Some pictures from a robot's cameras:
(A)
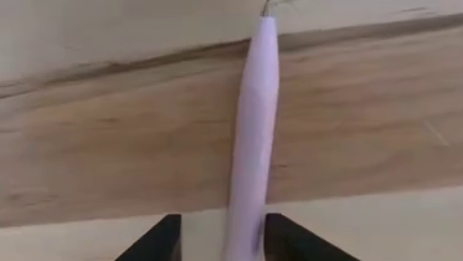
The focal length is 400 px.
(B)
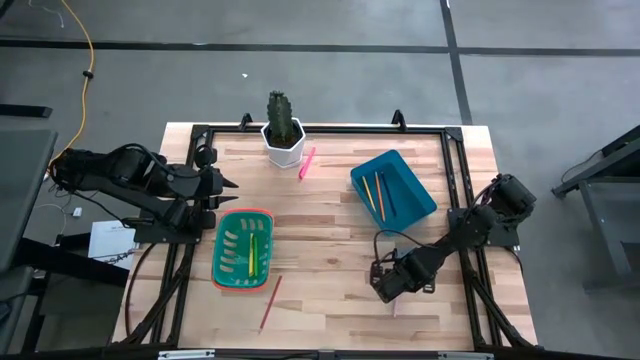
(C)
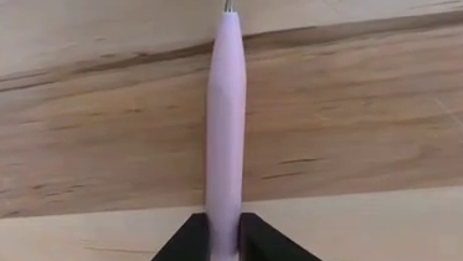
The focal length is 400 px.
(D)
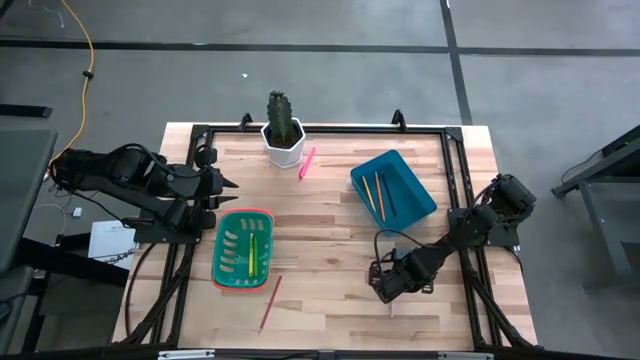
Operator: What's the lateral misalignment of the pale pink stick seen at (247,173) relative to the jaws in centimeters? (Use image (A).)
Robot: right 0.4 cm
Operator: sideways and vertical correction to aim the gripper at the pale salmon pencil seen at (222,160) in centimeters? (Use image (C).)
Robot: left 0.2 cm, up 1.9 cm
